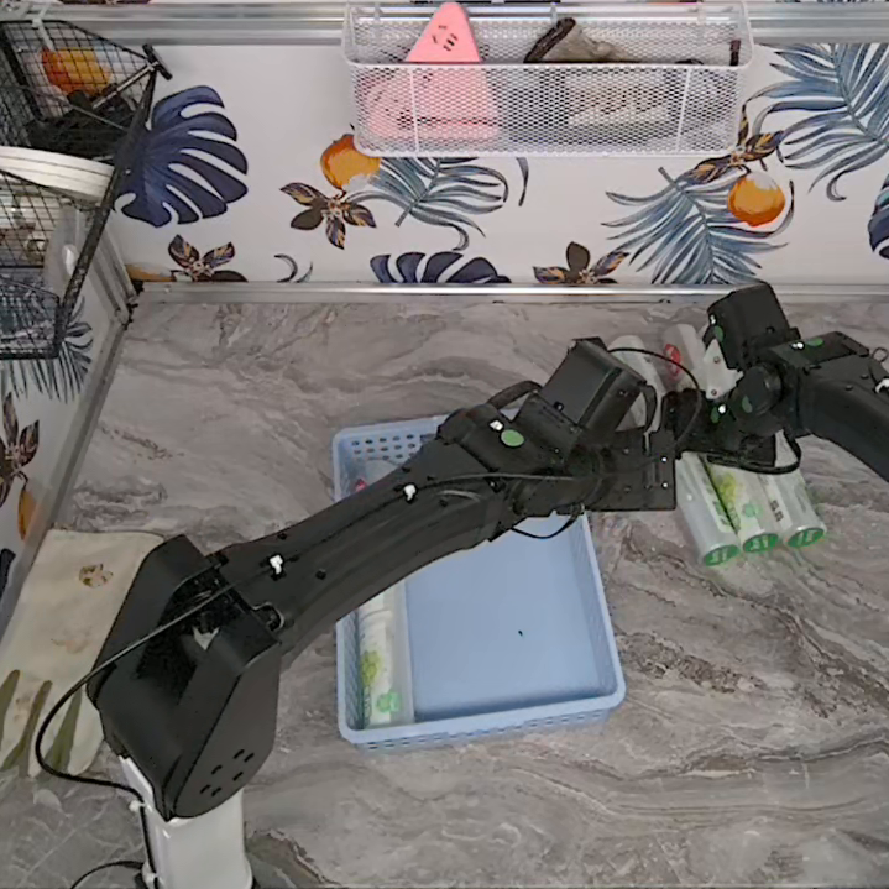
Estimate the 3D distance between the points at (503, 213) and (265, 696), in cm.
82.4
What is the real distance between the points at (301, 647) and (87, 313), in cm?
86.2
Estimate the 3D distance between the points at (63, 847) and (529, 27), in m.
0.880
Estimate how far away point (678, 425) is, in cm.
91.5
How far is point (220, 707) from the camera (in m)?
0.454
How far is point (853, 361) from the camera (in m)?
0.719
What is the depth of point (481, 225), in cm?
122.2
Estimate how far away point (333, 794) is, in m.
0.841
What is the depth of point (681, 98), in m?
0.889
